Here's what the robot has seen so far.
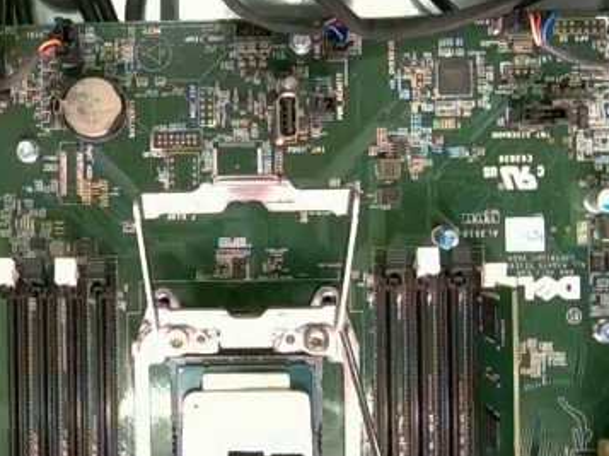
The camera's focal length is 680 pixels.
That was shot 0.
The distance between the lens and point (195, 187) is 8.9 inches.
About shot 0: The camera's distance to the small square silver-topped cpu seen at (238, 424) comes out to 8.8 inches.
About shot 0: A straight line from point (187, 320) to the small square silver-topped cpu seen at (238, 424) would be 1.5 inches long.
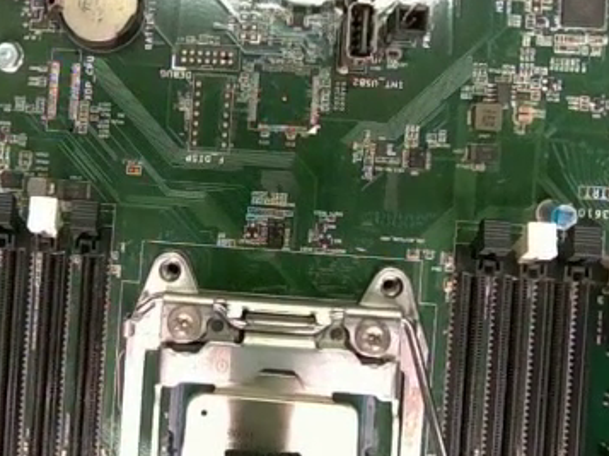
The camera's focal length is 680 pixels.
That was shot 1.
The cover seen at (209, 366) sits 6.5 inches from the camera.
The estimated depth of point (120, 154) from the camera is 6.7 inches.
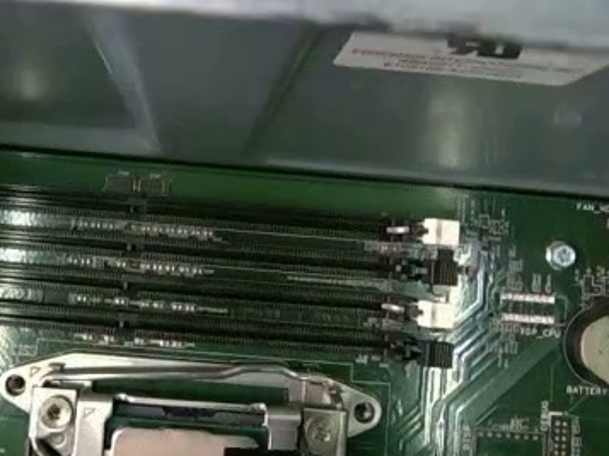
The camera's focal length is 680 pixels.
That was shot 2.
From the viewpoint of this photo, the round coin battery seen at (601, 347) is 7.6 inches away.
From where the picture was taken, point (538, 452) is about 7.8 inches away.
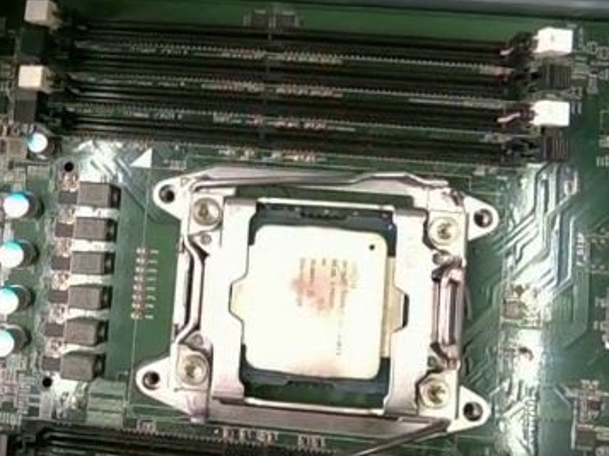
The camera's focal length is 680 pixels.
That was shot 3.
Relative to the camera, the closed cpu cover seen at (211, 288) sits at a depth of 7.8 inches.
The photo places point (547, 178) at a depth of 8.3 inches.
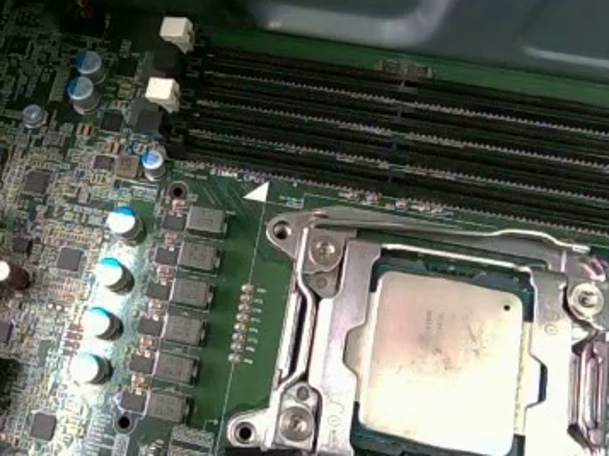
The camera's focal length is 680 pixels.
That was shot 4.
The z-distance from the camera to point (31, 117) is 7.8 inches.
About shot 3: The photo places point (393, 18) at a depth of 8.2 inches.
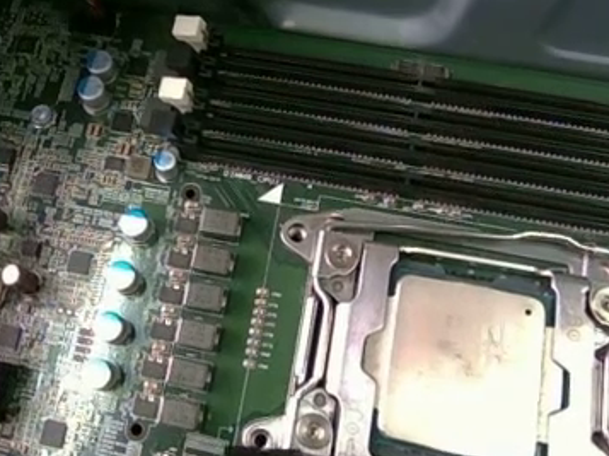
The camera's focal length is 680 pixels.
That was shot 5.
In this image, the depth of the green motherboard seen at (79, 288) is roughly 7.2 inches.
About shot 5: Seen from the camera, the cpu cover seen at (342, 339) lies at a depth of 7.1 inches.
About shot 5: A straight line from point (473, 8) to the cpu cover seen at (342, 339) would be 3.8 inches long.
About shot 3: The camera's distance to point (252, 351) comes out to 7.7 inches.
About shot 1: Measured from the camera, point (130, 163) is 6.7 inches away.
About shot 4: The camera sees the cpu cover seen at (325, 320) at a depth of 7.2 inches.
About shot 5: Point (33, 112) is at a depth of 7.7 inches.
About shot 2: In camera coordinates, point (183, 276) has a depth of 7.1 inches.
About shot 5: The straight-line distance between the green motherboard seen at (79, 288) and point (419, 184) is 3.9 inches.
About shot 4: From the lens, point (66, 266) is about 7.4 inches away.
